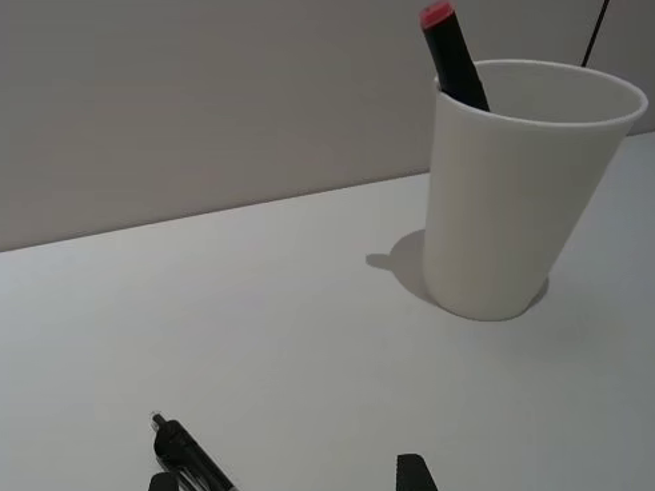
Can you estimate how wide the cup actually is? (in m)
0.076
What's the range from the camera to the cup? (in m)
0.228
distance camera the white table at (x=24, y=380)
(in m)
0.259
